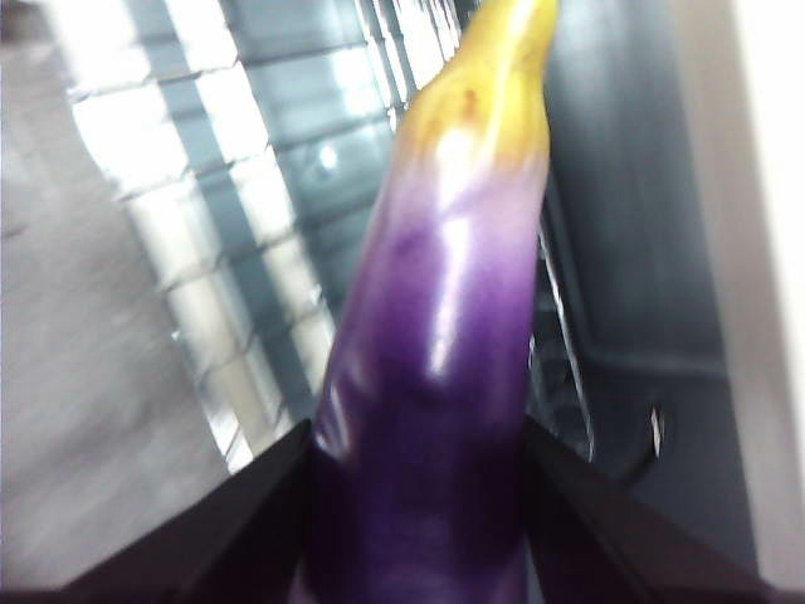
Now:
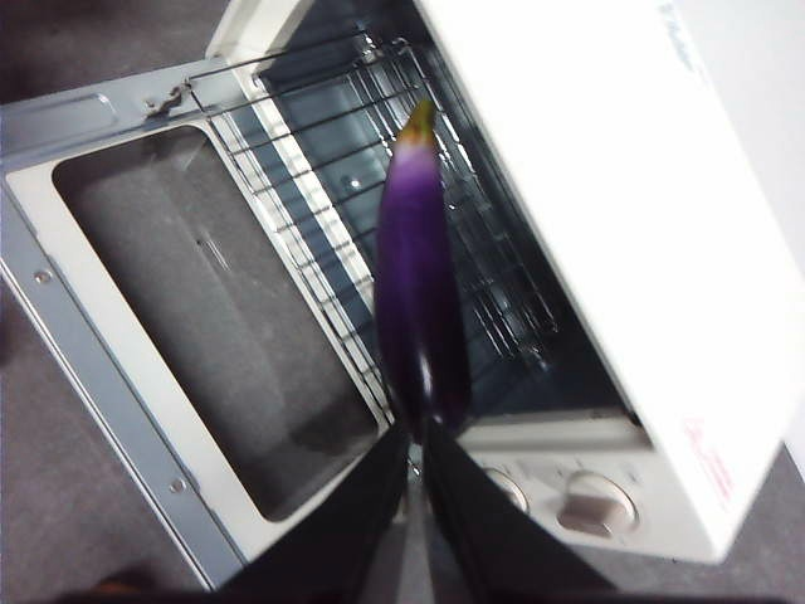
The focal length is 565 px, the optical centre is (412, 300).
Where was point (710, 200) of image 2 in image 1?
out of view
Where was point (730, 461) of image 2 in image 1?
out of view
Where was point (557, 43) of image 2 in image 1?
out of view
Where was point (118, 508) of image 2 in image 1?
out of view
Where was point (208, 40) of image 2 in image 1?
out of view
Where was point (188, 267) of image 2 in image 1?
out of view
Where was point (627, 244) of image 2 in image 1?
out of view
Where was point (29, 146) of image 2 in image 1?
out of view
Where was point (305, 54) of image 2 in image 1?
out of view
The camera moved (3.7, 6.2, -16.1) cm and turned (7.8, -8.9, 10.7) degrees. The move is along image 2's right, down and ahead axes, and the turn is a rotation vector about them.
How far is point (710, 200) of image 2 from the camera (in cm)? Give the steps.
Same point in image 1: out of view, so can't triangulate
Depth by eye ≈ 31.8 cm
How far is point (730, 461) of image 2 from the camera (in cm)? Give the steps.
Same point in image 1: out of view, so can't triangulate
Depth by eye ≈ 27.4 cm
